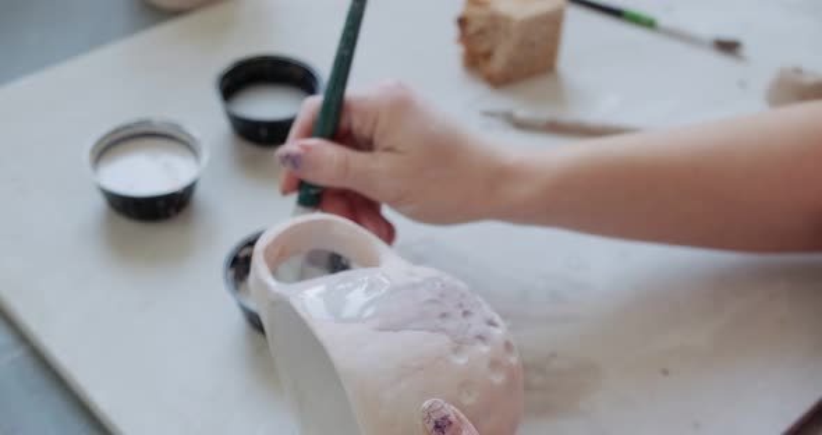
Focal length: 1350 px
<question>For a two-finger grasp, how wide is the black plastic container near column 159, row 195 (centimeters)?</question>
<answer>6.9 centimetres</answer>
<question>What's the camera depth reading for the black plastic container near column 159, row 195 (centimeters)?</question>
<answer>81.4 centimetres</answer>
